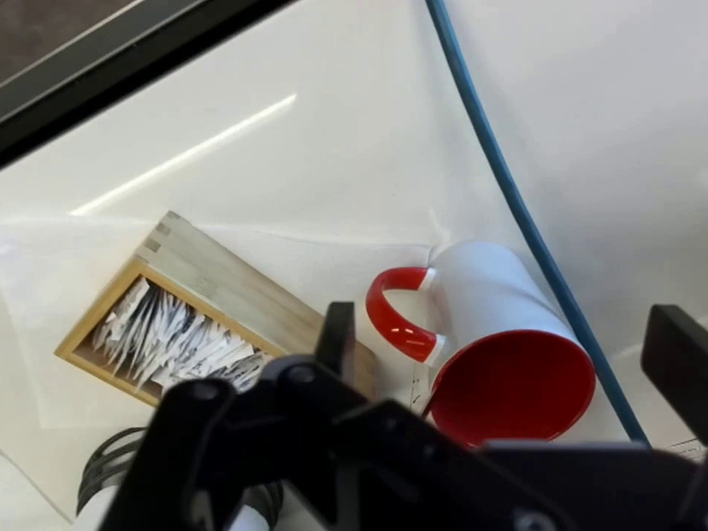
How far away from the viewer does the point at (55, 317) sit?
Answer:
Around 0.397 metres
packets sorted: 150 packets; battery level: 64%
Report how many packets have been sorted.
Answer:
150 packets have been sorted.
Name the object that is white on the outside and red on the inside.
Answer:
A mug
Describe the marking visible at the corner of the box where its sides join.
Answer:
Interlocking finger-joint pattern
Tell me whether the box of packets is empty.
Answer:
No, the box is filled with packets.
